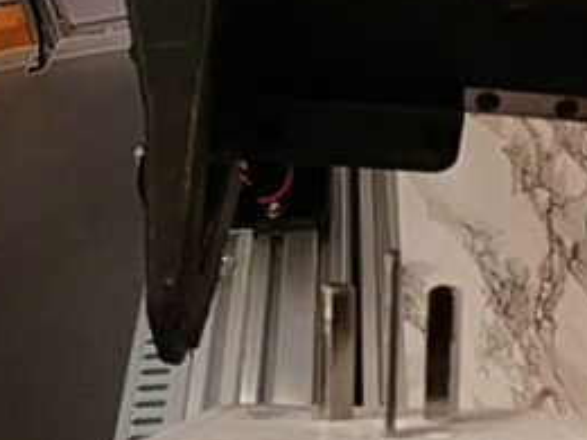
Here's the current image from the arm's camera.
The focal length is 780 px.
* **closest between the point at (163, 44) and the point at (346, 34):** the point at (163, 44)
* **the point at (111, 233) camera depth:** 53.0cm
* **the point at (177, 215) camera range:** 11.3cm
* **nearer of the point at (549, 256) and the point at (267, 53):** the point at (267, 53)
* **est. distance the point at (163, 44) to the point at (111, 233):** 42.1cm
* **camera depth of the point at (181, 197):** 11.4cm
